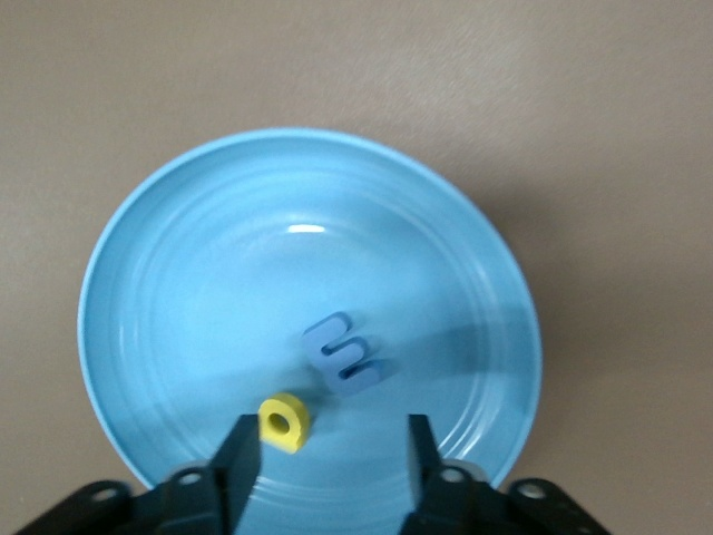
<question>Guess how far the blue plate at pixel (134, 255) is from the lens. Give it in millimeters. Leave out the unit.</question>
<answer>188</answer>
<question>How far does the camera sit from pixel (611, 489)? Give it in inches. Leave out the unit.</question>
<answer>8.1</answer>
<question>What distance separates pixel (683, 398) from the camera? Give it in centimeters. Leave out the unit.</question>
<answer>19.1</answer>
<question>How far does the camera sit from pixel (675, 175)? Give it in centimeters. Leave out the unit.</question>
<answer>16.9</answer>
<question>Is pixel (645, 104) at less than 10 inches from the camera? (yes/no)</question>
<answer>Yes.</answer>
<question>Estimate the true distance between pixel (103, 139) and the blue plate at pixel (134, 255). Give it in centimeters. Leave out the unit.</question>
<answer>5.4</answer>
